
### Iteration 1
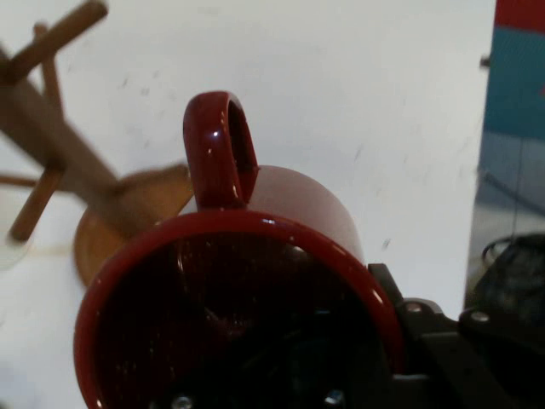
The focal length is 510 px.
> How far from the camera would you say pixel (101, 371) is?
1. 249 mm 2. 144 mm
2
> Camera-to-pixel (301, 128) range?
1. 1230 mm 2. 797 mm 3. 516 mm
3
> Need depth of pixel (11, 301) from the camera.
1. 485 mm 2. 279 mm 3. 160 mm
1

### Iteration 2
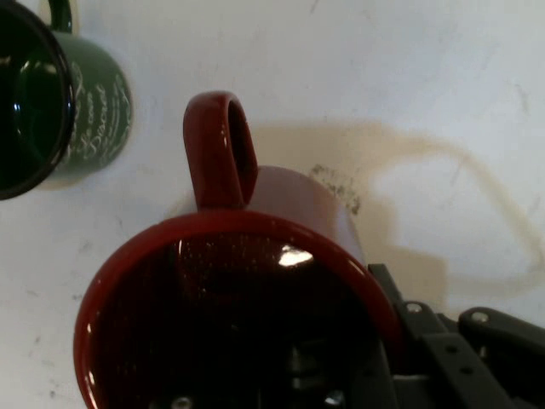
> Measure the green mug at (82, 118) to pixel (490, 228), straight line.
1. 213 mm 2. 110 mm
1
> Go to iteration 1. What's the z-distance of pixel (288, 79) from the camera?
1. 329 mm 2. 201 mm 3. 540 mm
3
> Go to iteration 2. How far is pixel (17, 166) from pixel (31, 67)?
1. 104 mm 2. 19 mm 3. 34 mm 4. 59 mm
4

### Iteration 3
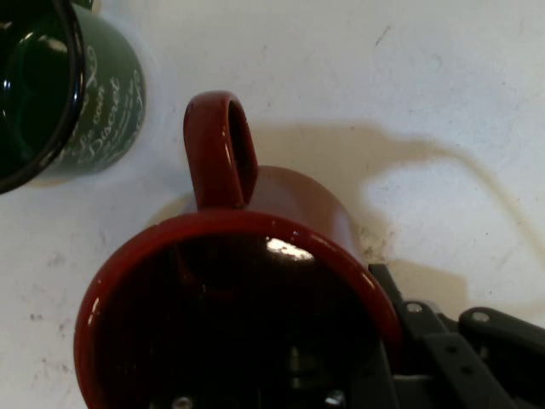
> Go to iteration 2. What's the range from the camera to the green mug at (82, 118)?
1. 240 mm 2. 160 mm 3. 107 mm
1
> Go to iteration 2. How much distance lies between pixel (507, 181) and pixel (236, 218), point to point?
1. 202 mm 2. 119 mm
1
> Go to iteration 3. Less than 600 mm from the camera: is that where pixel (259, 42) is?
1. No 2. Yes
2
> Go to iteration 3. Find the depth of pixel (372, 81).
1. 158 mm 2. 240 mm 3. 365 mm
2
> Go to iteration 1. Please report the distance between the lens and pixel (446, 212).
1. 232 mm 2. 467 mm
2
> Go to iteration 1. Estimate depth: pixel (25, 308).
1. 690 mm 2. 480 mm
2
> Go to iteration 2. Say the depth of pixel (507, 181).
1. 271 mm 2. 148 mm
1
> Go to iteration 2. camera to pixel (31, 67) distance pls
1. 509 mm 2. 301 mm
2
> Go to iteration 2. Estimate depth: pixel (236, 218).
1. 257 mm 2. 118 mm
2
